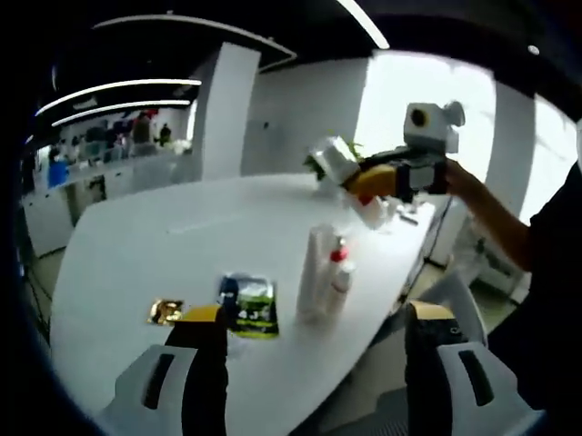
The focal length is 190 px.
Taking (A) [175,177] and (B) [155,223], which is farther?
(A) [175,177]

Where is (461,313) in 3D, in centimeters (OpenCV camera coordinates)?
(21.0, 12.5, 18.4)

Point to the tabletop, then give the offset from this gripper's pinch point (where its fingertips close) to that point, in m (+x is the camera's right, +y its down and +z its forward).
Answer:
(164, 245), offset (-0.396, 0.010, 0.292)

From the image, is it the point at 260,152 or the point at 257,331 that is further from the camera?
the point at 260,152

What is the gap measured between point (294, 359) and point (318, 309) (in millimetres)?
104

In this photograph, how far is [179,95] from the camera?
3.24 metres

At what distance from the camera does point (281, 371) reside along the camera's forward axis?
21.5 cm

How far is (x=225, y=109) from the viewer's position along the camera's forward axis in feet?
7.11

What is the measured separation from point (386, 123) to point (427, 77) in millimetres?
876

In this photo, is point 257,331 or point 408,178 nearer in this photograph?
point 408,178

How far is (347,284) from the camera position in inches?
11.23

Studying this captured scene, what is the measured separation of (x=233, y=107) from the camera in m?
2.25

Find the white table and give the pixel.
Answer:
(136,245)

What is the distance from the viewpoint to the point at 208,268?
0.39 m

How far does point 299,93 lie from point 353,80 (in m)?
0.85

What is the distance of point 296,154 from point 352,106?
43.28 inches

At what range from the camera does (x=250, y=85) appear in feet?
7.35

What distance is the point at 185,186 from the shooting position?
2.918 ft

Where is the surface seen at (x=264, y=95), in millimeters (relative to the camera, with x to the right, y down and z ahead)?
(-788, -2214, 2745)
